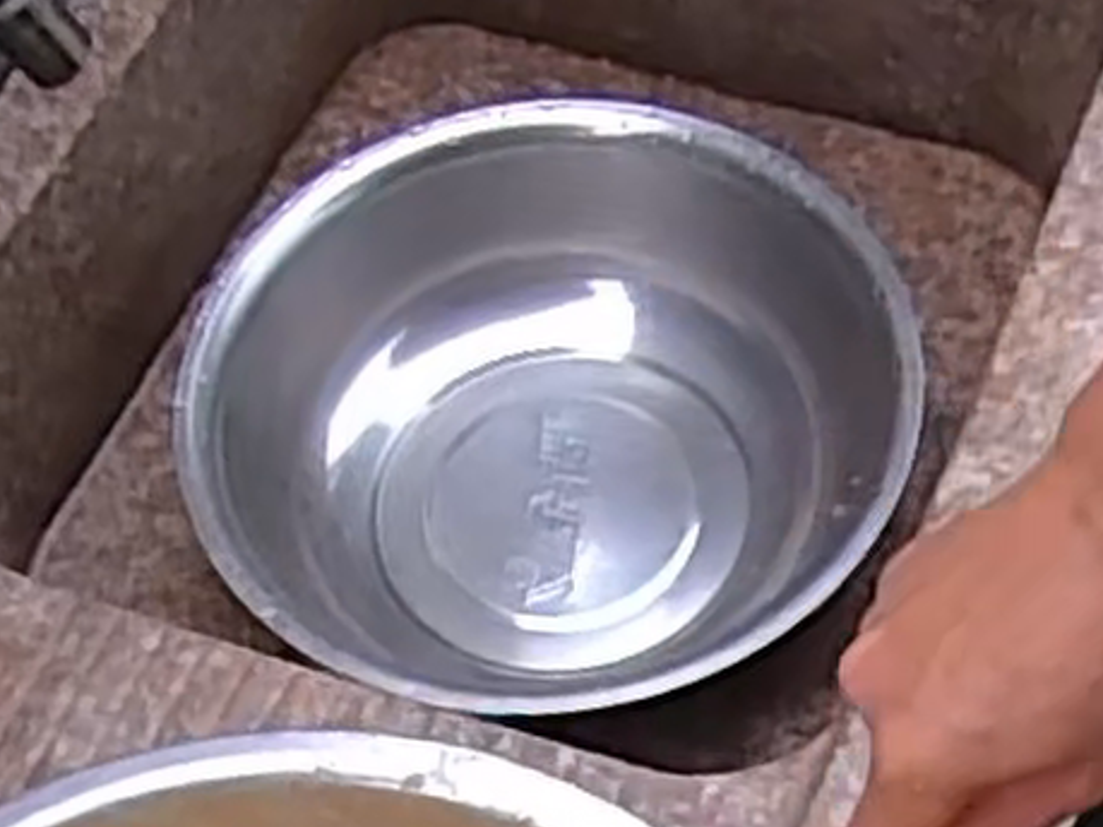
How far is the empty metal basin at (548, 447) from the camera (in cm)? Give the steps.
Opposite edges: (174, 409), (927, 409)
Real size ~ 37.8 cm
Apparent size = 927 - 174 = 753 px
Focal length ~ 1840 px
Distance = focal length * real size / apparent size = 1840 * 37.8 / 753 = 92.4 cm
